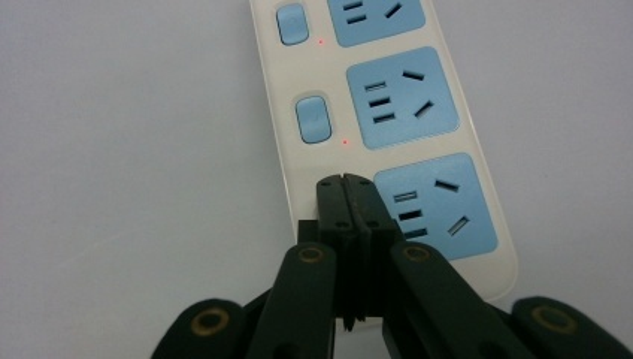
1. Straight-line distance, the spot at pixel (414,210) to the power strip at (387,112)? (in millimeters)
around 36 millimetres
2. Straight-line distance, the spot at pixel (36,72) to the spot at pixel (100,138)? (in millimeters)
around 60 millimetres
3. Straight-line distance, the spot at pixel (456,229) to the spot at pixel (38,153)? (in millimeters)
around 203 millimetres
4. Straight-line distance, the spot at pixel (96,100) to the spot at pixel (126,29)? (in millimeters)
around 43 millimetres
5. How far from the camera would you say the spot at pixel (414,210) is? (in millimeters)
around 109 millimetres
